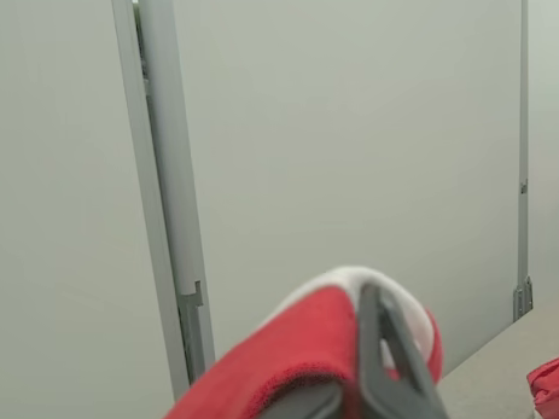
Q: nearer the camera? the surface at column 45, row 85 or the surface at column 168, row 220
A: The surface at column 45, row 85
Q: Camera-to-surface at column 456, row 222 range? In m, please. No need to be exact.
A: 1.31 m
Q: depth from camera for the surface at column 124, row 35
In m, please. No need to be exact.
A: 0.70 m
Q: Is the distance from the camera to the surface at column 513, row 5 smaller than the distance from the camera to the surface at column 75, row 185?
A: No
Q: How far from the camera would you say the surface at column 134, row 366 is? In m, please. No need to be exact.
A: 0.73 m
